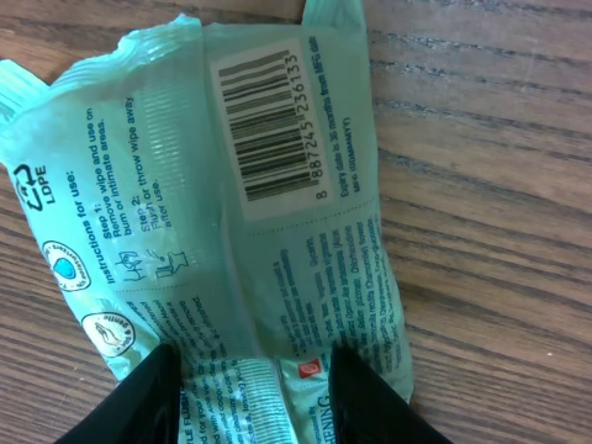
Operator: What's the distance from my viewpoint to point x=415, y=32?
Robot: 9 centimetres.
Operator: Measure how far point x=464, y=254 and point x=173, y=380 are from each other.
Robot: 7 centimetres.
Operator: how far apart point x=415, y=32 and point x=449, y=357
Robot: 8 centimetres.
